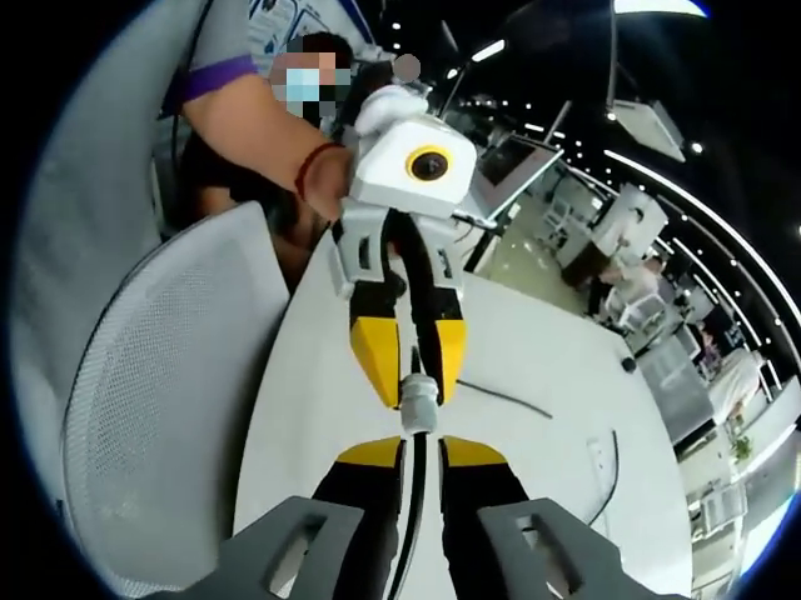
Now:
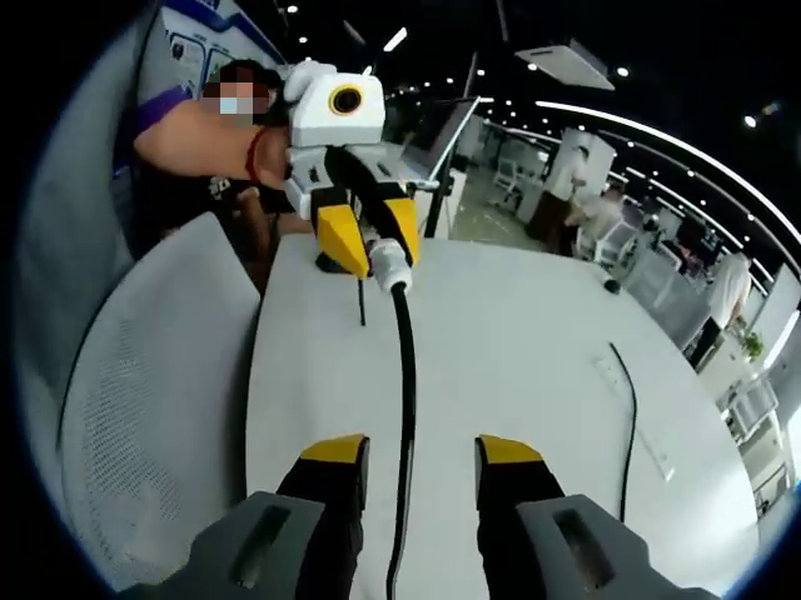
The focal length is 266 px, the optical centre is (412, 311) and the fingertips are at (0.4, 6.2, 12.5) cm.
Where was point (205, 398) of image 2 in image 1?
[214, 393]
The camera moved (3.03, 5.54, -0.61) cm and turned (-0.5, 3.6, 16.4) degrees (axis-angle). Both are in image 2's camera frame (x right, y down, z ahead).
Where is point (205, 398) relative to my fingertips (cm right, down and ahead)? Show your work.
In image 1: (214, 393)
Lens distortion: too large to triangulate
Depth by eye ~ 21.4 cm
Right of the camera ~ -22.6 cm
Down from the camera ~ 9.5 cm
From the fingertips = (right, down, depth) - fingertips = (-22.6, 9.5, 21.4) - (0.4, 6.2, 12.5) = (-23.0, 3.3, 8.9) cm
Would the fingertips close on that exact spot? no
